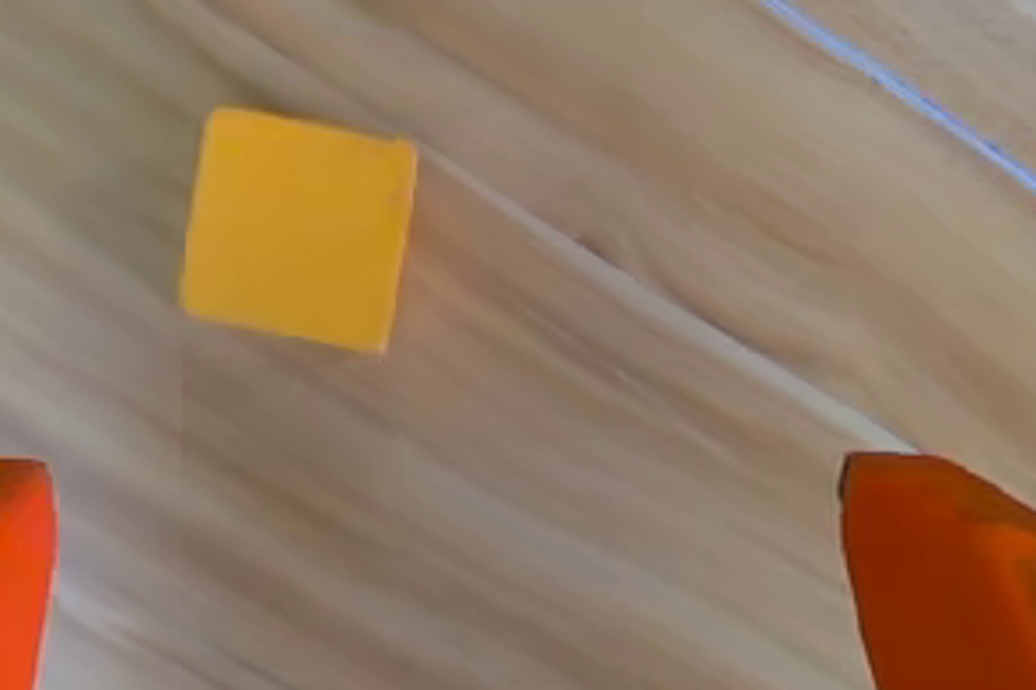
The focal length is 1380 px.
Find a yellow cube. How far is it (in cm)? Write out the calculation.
Pixel: (299, 232)
Opposite edges: (194, 208), (403, 249)
Size in pixels = sqrt((403 - 194)^2 + (249 - 208)^2) = 213 px
True size: about 3.9 cm
Depth = focal length * true size / size in pixels = 1380 * 3.9 / 213 = 25.3 cm
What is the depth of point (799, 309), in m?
0.304
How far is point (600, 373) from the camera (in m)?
0.300
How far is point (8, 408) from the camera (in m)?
0.285
